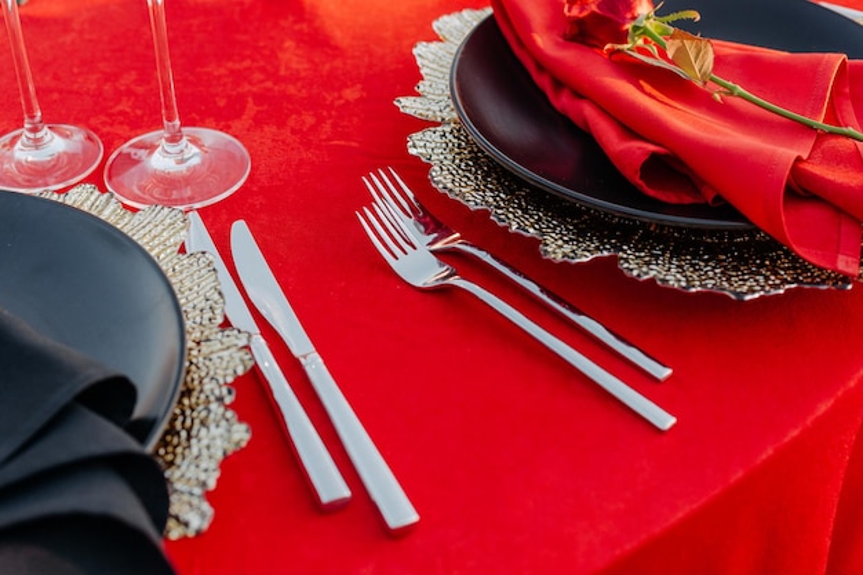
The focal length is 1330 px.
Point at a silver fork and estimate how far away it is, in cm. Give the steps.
Pixel: (447, 275)
Endpoints: (359, 217), (673, 424)
Apparent size = sqrt((673 - 359)^2 + (424 - 217)^2) = 376 px
Physical size: about 20.2 cm
Distance = focal length * physical size / apparent size = 1330 * 20.2 / 376 = 71.5 cm
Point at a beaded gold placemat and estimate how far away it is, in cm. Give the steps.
Pixel: (582, 221)
Endpoints: (396, 101), (847, 287)
Apparent size = sqrt((847 - 396)^2 + (287 - 101)^2) = 488 px
Physical size: about 26.0 cm
Distance = focal length * physical size / apparent size = 1330 * 26.0 / 488 = 70.9 cm
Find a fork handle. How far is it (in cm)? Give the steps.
Pixel: (575, 359)
Endpoints: (457, 276), (672, 425)
Apparent size = sqrt((672 - 457)^2 + (425 - 276)^2) = 262 px
Physical size: about 12.6 cm
Distance = focal length * physical size / apparent size = 1330 * 12.6 / 262 = 64.0 cm
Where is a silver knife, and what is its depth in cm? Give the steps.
Pixel: (321, 381)
Endpoints: (230, 229), (407, 527)
Apparent size = sqrt((407 - 230)^2 + (527 - 229)^2) = 347 px
Physical size: about 16.5 cm
Distance = focal length * physical size / apparent size = 1330 * 16.5 / 347 = 63.2 cm
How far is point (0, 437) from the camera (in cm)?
53.6
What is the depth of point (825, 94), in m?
0.76
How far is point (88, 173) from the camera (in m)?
0.79
